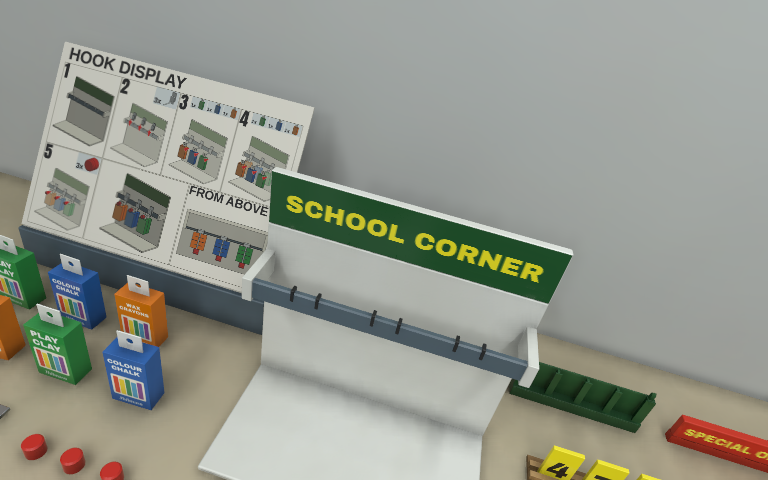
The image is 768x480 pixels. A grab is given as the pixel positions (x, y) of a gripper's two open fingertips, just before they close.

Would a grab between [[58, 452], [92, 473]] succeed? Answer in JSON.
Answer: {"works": true}

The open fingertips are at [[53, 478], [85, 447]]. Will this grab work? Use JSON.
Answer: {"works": true}

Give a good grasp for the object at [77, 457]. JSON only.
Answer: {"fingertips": [[52, 474], [95, 454]]}

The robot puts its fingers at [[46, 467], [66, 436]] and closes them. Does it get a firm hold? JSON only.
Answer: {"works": false, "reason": "misses"}

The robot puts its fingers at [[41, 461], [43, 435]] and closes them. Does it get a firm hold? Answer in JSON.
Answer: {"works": true}

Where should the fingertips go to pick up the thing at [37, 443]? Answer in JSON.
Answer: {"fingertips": [[13, 460], [57, 439]]}

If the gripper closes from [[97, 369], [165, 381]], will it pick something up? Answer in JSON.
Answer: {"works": false, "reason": "misses"}

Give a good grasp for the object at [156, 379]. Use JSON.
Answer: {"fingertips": [[99, 341], [163, 363]]}

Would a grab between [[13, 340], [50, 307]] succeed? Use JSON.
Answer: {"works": true}

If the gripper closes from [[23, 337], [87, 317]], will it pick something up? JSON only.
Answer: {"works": true}

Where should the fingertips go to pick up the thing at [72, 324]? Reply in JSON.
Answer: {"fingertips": [[25, 339], [80, 315]]}

